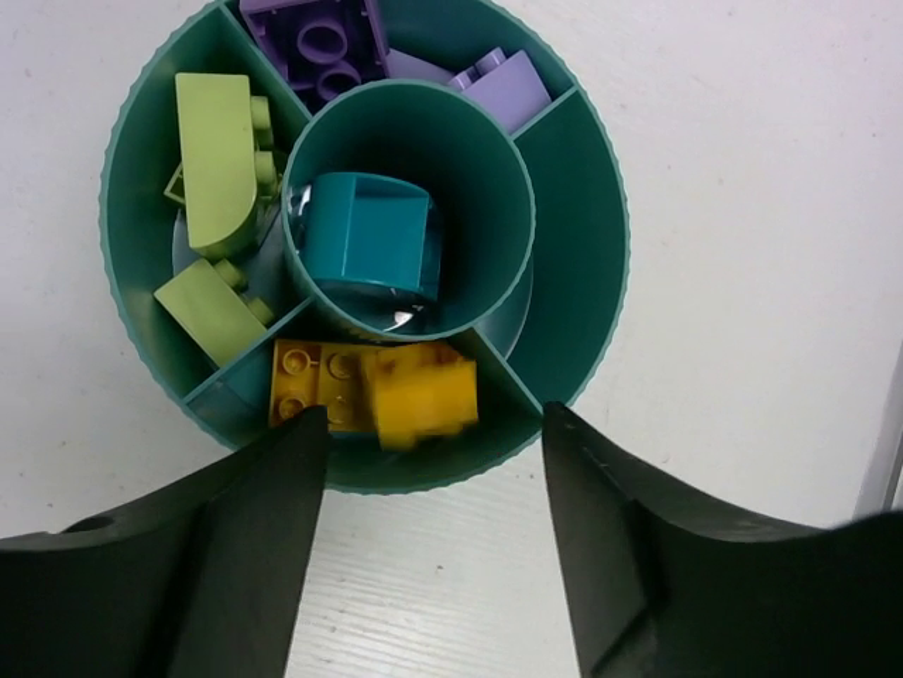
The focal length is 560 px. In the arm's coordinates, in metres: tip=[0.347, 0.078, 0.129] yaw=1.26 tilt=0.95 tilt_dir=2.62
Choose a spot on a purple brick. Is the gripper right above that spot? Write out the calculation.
Purple brick: pixel (325, 45)
Going straight down, the gripper lands at: (417, 410)
Offset right in the image ≈ -0.028 m
Offset up in the image ≈ 0.101 m
Image right, in the arm's axes = (cos(yaw), sin(yaw)) = (cos(1.26), sin(1.26)) = (0.306, 0.952)
Image up, in the arm's axes = (-sin(yaw), cos(yaw)) = (-0.952, 0.306)
Move = offset right × image right + offset up × image up = -0.028 × (0.306, 0.952) + 0.101 × (-0.952, 0.306) = (-0.105, 0.004) m
Goal = tip + move = (0.347, 0.078) + (-0.105, 0.004) = (0.242, 0.082) m
Distance to move = √((-0.105)² + 0.004²) = 0.105 m
Lined up (within 0.02 m)? 0.105 ≥ 0.02, so no
